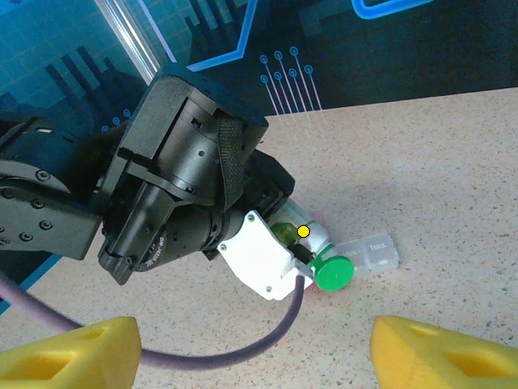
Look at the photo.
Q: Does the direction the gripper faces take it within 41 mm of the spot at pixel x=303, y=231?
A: no
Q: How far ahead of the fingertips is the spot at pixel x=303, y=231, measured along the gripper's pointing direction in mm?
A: 199
